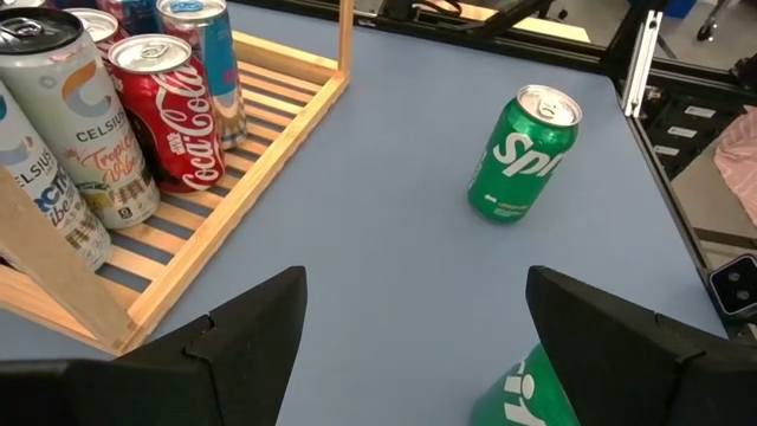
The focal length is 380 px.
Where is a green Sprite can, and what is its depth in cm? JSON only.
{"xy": [535, 135], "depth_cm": 30.7}
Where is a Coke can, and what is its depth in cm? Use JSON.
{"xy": [156, 64], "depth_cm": 27.0}
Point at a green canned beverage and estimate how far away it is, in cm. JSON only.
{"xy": [524, 401], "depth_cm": 19.3}
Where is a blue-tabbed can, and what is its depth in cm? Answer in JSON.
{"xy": [193, 18], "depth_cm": 29.8}
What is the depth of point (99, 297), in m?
0.215
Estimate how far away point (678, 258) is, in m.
0.390
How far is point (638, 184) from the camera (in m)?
0.457
